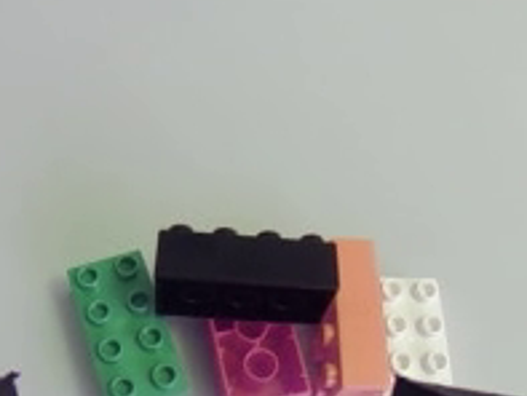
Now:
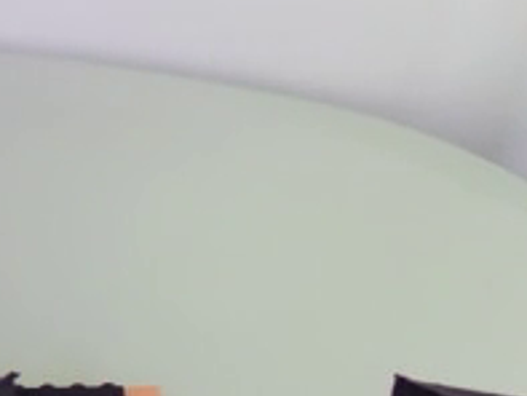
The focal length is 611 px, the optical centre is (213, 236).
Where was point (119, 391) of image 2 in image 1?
[328, 249]
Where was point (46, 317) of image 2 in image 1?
[219, 123]
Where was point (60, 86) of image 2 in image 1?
out of view
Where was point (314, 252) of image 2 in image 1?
out of view
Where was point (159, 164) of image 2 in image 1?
out of view
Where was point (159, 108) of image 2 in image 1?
out of view
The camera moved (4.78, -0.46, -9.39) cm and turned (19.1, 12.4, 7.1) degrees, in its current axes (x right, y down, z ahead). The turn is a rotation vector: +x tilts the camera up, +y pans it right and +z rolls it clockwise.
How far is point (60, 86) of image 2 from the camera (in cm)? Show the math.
Match in image 1: out of view, so can't triangulate
Depth by eye ~ 68.1 cm
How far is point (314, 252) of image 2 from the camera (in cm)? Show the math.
Match in image 1: out of view, so can't triangulate
Depth by eye ~ 50.3 cm
